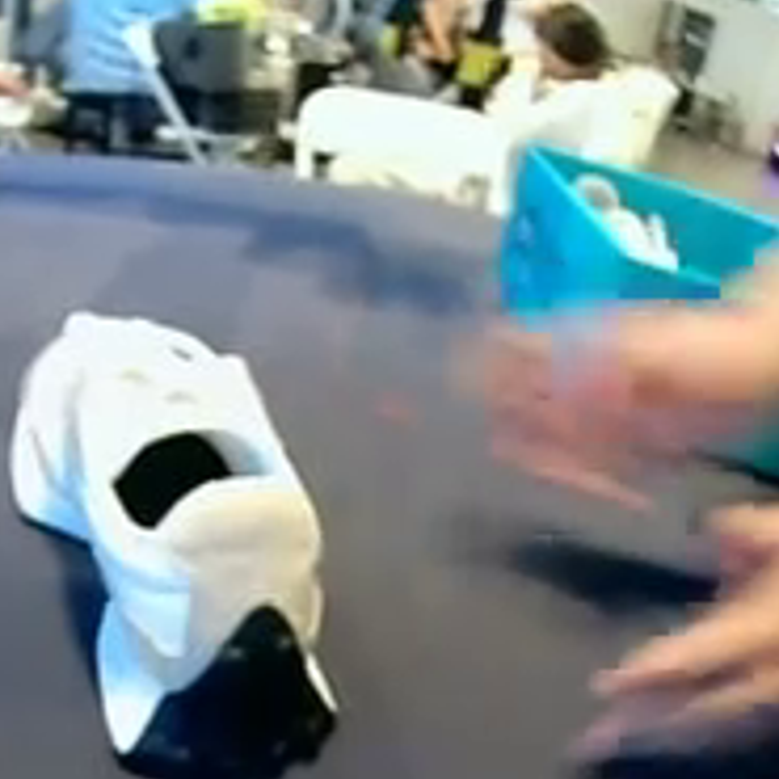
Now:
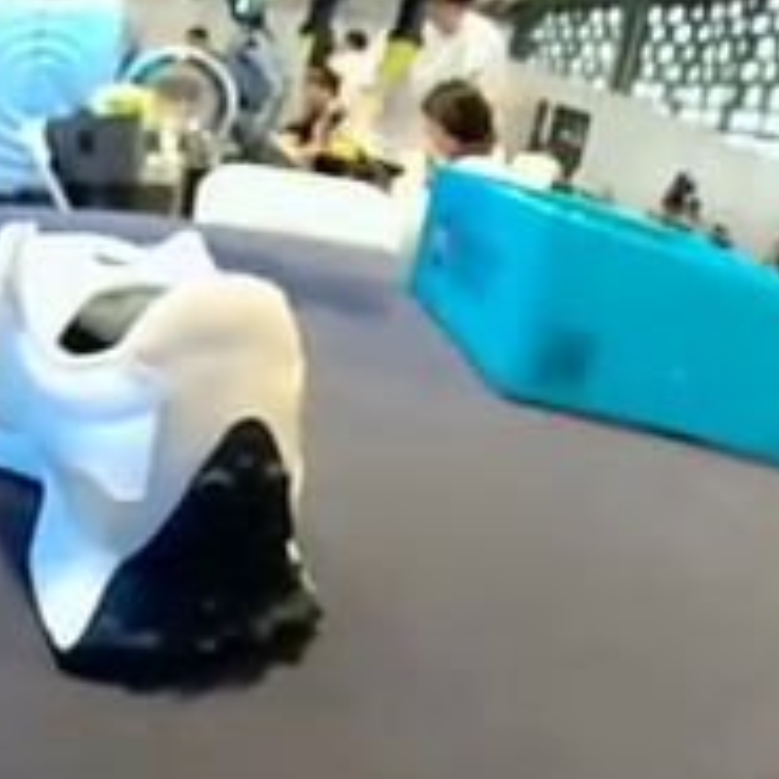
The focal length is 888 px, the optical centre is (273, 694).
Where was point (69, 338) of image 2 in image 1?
[123, 486]
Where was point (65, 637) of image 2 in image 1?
[122, 741]
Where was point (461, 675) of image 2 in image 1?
[451, 772]
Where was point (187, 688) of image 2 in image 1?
out of view
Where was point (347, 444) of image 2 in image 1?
[398, 492]
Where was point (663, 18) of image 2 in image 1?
out of view
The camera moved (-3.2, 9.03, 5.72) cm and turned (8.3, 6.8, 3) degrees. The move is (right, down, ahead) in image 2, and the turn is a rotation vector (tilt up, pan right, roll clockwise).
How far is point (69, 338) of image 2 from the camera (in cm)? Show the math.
Match in image 1: (123, 486)
Lens distortion: too large to triangulate
Estimated depth ≈ 27.1 cm
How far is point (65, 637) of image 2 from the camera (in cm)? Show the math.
Match in image 1: (122, 741)
Lens distortion: small
Without the rotation = (122, 741) rotated by (-8.3, -6.8, -3) degrees = (13, 886)
Disparity in y = 886 - 637 = 249 px
Pixels from centre = 886 - 694 = 192 px
Depth = (focal length × move down - pixels from centre × move ahead) / disparity = (888 × 9.03 - 192 × 5.72) / 249 = (8018.64 - 1098.24) / 249 = 6920.4 / 249 = 27.8 cm
